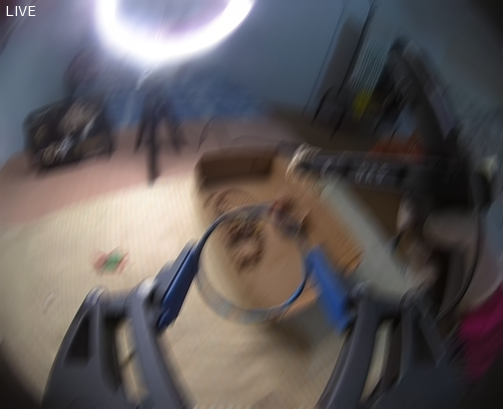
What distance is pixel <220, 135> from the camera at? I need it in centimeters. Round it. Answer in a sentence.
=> From the lens, pixel <220, 135> is about 49 centimetres away.
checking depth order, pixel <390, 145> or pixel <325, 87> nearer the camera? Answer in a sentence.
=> Depth-wise, of pixel <390, 145> and pixel <325, 87>, the nearer is pixel <390, 145>.
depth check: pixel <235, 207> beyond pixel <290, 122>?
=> nope
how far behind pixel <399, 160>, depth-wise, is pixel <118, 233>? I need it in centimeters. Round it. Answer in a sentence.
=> Relative to pixel <399, 160>, pixel <118, 233> is further back by 15 centimetres.
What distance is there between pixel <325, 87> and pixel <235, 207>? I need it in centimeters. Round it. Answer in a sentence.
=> Measured in 3D, the distance from pixel <325, 87> to pixel <235, 207> is 214 centimetres.
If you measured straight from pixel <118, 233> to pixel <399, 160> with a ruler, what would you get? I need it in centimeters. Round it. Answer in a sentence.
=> Pixel <118, 233> and pixel <399, 160> sit about 32 centimetres from each other.
